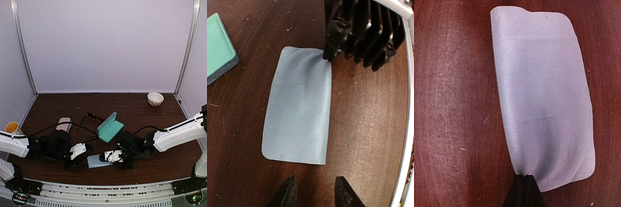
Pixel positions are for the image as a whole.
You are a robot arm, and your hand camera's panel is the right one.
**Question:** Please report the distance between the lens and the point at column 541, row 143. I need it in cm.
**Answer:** The point at column 541, row 143 sits about 9.7cm away.

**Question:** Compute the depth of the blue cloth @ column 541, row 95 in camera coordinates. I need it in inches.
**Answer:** Looks like 3.9in.

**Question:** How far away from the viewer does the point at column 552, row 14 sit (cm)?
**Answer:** Roughly 10.6cm from the viewpoint.

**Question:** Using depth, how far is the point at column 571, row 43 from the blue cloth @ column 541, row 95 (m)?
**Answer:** The distance is about 0.052m.

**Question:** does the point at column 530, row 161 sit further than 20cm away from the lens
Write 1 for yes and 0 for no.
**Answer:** 0

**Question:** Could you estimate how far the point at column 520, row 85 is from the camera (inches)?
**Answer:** I'd estimate 3.8in.

